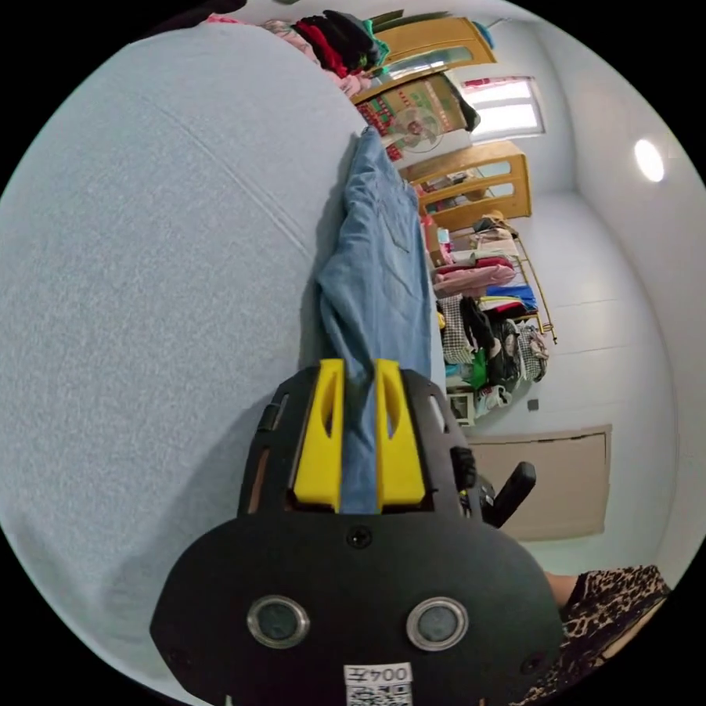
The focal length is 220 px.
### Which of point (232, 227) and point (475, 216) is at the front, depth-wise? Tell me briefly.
Point (232, 227), it seems.

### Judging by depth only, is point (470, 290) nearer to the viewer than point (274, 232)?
no

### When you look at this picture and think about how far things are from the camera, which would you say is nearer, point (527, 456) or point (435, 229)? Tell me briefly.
Point (527, 456) sits closer.

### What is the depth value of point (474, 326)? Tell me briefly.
Approximately 1.27 metres.

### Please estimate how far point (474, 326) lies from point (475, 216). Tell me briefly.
~1.98 metres

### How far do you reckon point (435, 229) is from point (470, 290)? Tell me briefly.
0.69 metres or so.

